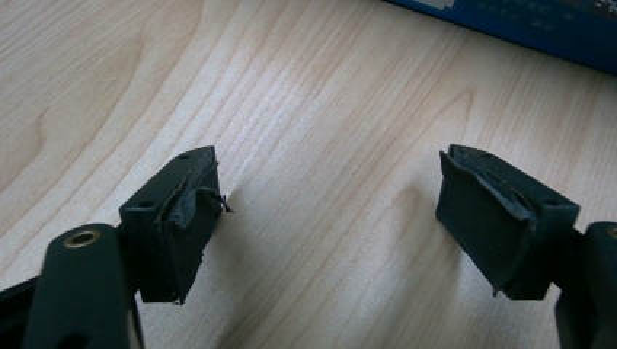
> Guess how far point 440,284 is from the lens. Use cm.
I'd estimate 9.2 centimetres.
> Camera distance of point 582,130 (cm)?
I'd say 11.3 centimetres.
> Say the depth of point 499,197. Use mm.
It's roughly 69 millimetres from the lens.
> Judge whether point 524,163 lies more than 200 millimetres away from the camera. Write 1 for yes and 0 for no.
0
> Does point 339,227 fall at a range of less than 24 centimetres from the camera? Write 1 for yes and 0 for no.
1
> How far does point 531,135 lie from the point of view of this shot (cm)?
Depth: 11.2 centimetres.
